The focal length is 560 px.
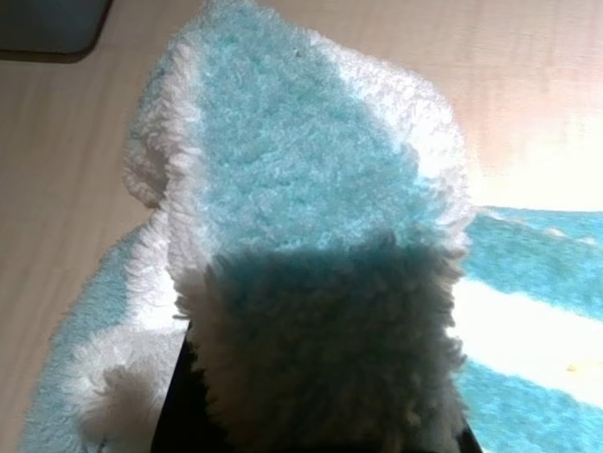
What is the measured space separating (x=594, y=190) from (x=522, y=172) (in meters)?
0.029

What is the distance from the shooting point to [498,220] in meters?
0.241

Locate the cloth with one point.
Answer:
(301, 172)

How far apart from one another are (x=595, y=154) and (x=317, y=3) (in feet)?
0.499

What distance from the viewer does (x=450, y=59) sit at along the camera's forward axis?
278 mm

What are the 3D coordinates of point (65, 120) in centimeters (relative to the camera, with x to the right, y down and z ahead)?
(-12.7, -5.7, 28.6)

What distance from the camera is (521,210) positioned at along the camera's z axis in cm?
24.5

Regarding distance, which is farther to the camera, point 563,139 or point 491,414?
point 563,139

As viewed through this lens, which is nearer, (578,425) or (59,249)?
(578,425)

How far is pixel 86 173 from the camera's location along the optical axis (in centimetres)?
27.4

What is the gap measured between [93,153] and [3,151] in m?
0.053

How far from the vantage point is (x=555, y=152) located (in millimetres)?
257

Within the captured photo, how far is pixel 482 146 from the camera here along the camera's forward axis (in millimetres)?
261

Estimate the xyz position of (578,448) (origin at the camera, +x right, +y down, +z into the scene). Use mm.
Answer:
(96, 77, 211)

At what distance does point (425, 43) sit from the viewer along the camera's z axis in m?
0.282

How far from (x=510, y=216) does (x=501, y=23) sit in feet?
0.337

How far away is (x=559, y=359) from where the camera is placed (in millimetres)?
228

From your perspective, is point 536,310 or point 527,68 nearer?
point 536,310
